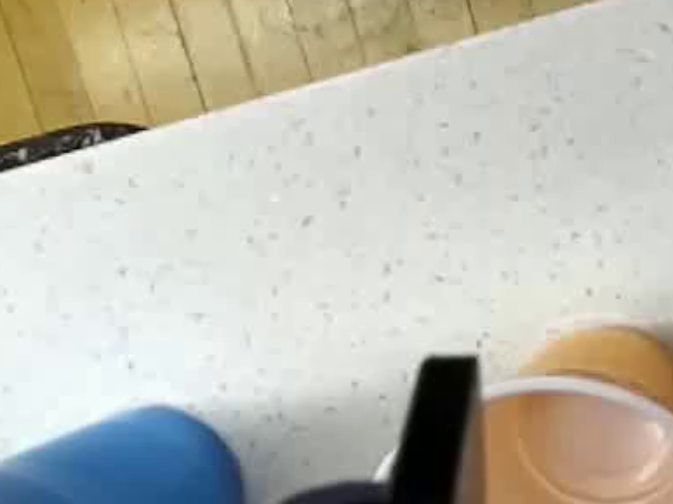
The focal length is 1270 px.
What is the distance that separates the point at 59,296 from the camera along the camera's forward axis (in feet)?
1.424

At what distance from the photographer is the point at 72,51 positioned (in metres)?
1.366

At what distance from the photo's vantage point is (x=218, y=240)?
414 mm

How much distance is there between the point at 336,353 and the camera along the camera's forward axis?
41.0 centimetres

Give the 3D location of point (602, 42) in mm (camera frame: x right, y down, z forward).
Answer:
(78, -62, 367)

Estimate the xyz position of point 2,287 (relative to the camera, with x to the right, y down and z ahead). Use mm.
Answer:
(-105, 12, 439)

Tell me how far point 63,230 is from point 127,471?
0.093 metres

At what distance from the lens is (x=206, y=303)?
0.420 metres

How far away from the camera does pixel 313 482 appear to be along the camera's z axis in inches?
16.53

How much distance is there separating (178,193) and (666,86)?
0.157 metres

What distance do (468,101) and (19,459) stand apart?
0.160m

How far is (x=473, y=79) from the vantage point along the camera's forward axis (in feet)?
1.250

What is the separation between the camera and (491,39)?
377mm

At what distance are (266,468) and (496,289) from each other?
9.8 centimetres

